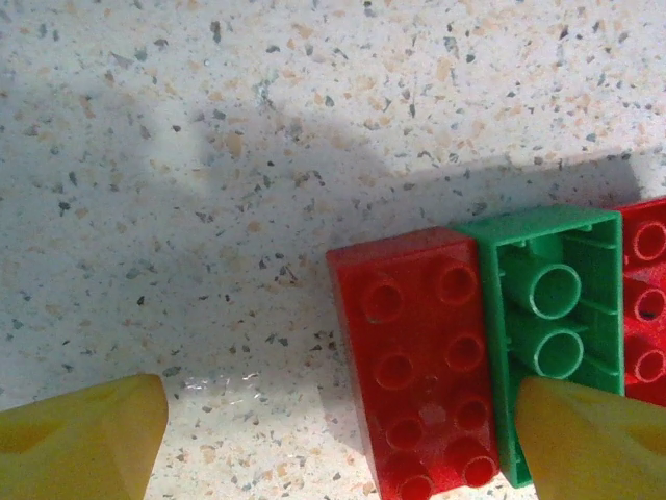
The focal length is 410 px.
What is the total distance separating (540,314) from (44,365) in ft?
0.387

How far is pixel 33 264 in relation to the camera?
0.092 meters

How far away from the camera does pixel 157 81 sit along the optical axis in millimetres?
89

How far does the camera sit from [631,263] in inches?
3.79

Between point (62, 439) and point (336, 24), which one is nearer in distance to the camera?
point (62, 439)

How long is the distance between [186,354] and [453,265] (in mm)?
69

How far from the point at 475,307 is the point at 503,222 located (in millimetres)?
24

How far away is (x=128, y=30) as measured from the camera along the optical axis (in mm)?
86

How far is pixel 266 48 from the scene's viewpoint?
0.091 meters

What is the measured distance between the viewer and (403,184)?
10.3 cm

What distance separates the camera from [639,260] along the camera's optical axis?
96mm

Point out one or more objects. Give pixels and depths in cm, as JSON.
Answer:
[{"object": "red rectangular plastic brick", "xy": [420, 358], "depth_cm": 9.1}, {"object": "speckled beige tabletop", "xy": [208, 156], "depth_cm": 9.4}, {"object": "green plastic brick", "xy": [546, 314], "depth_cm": 9.2}]

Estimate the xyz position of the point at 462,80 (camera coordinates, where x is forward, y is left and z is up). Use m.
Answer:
(0.100, -0.032, 0.042)

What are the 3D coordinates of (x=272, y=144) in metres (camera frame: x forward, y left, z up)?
(0.096, 0.014, 0.025)

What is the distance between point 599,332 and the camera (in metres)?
0.096

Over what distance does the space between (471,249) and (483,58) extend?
49 millimetres

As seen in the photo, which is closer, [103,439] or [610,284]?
[103,439]
